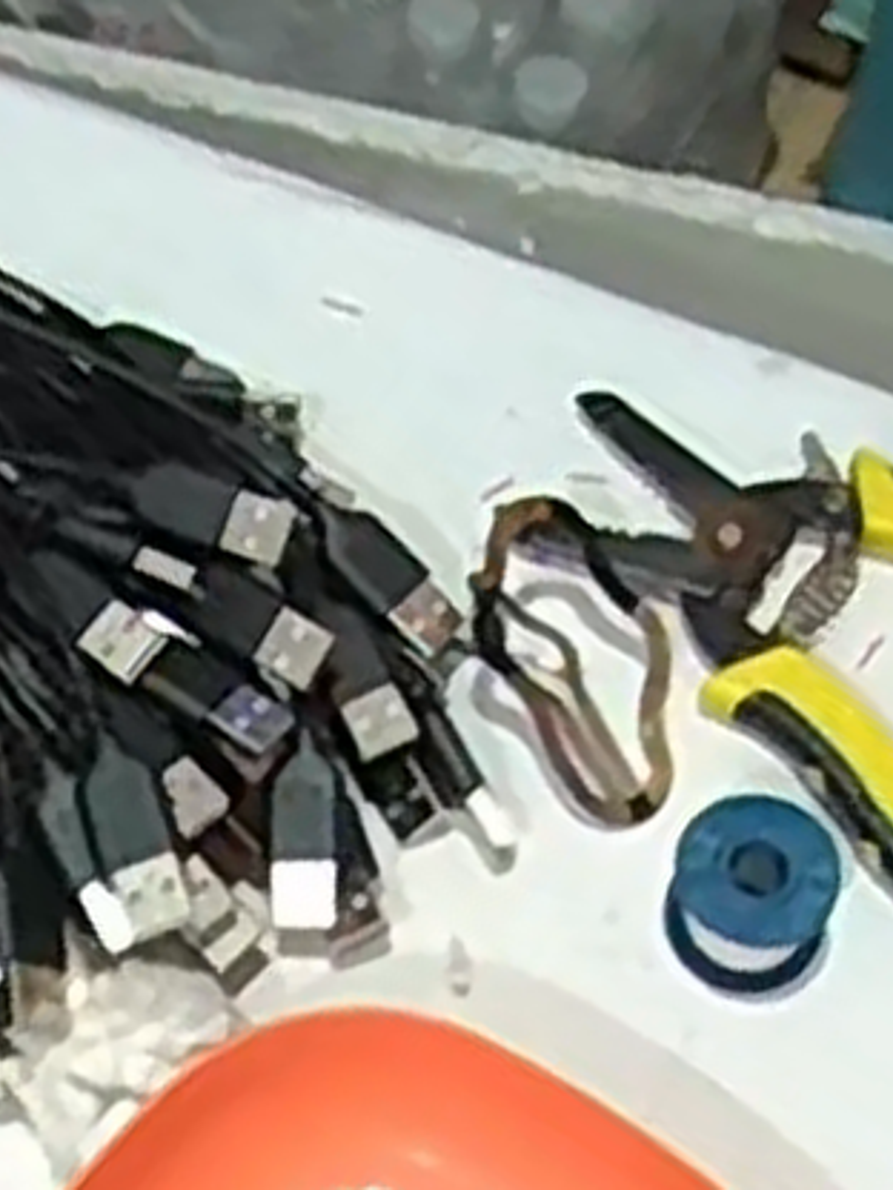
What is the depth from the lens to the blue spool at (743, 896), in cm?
41.1
